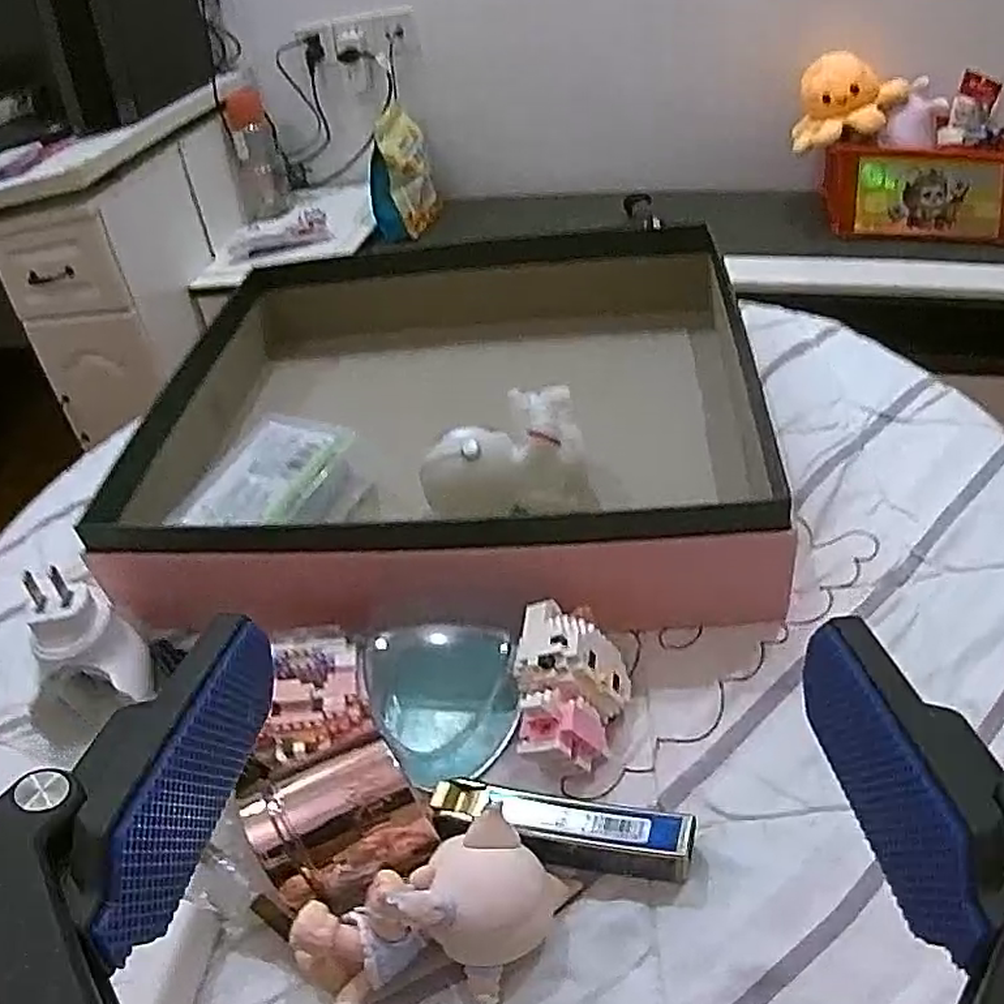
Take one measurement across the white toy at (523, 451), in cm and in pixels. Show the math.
Physical size ≈ 6.4 cm
Endpoints: (422, 463), (584, 445)
Apparent size = √((584 - 422)² + (463 - 445)²) = 163 px
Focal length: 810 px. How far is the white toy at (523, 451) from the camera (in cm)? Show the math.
Depth = focal length · physical size / apparent size = 810 · 6.4 / 163 = 31.8 cm
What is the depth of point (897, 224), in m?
1.18
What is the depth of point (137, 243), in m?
1.18
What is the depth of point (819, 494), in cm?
32.9
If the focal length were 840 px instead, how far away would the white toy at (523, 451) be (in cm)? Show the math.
Depth = focal length · physical size / apparent size = 840 · 6.4 / 163 = 33.0 cm
